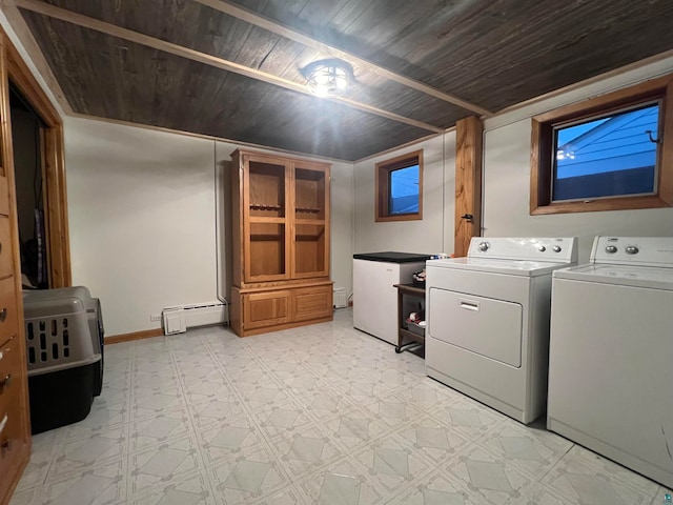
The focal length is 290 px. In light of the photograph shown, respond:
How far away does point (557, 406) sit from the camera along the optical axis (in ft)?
5.32

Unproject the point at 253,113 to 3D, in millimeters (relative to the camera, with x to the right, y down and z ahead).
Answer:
(-773, -1304, 2744)

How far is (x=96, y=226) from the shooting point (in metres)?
2.92

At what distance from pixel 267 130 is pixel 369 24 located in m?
1.89

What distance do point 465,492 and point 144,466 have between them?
1480mm

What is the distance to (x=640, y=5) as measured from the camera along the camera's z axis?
4.80ft

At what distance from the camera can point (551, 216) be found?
7.79 feet

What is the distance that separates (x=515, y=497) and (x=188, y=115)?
3558mm

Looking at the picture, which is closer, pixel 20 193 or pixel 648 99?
pixel 648 99

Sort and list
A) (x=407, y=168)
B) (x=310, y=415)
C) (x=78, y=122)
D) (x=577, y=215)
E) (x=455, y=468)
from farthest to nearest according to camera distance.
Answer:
1. (x=407, y=168)
2. (x=78, y=122)
3. (x=577, y=215)
4. (x=310, y=415)
5. (x=455, y=468)

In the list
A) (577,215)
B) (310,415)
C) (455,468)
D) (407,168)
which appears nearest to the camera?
(455,468)

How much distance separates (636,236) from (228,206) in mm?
3744

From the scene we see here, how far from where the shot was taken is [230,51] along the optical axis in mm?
1815

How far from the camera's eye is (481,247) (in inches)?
96.1

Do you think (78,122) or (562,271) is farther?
(78,122)

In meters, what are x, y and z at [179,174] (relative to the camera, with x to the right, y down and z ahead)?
(-1.77, -0.88, 3.29)

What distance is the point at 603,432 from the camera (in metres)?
1.46

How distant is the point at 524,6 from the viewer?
148 centimetres

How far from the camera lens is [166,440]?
159 cm

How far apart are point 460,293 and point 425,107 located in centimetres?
170

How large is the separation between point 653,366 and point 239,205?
3.33 metres

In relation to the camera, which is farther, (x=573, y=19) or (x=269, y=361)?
(x=269, y=361)

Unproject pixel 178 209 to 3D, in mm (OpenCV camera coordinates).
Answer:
(-1786, -481, 3309)
